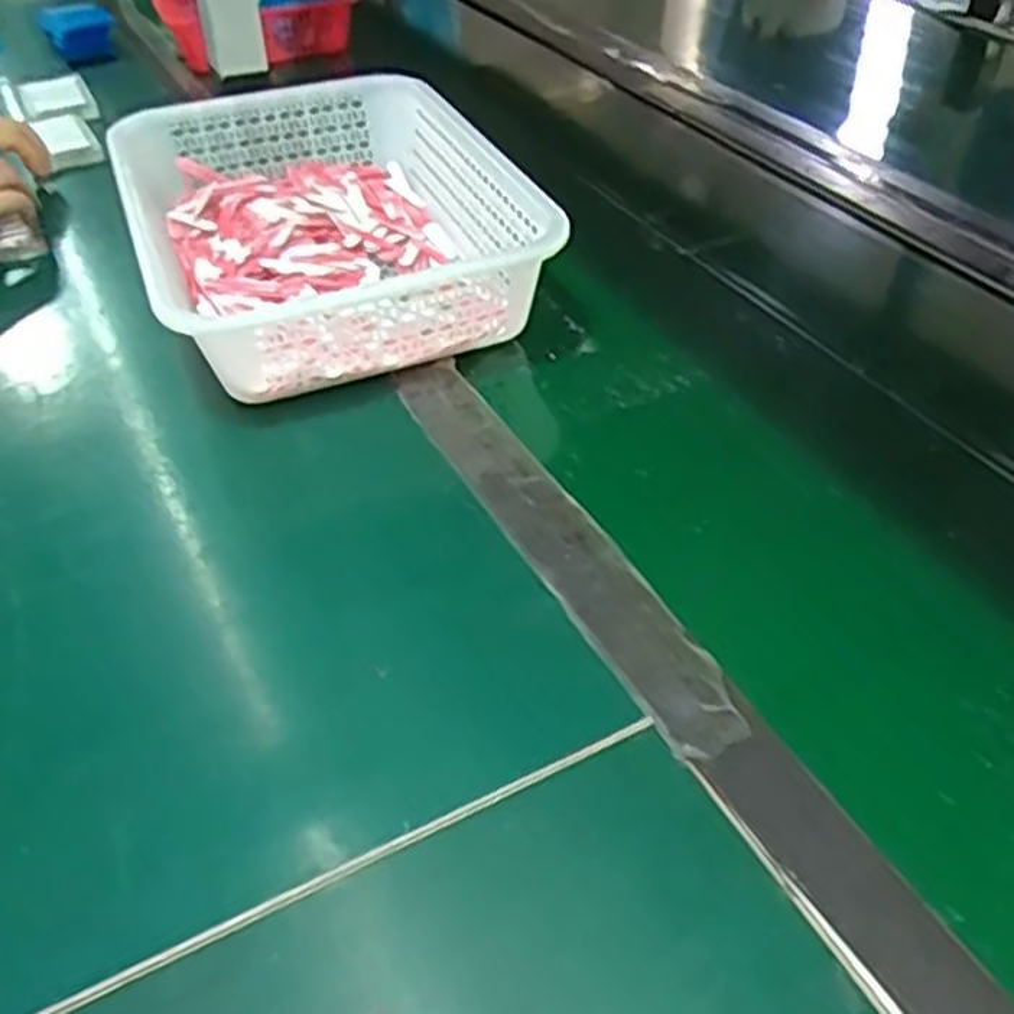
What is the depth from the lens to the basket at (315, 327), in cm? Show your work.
Edges: (152, 313), (566, 212)
Actual size parallel to the image plane ≈ 31.5 cm
Apparent size = √((566 − 152)² + (313 − 212)²) = 426 px
Focal length ≈ 970 px
Distance from the camera = focal length × actual size ÷ apparent size = 970 × 31.5 ÷ 426 = 71.7 cm
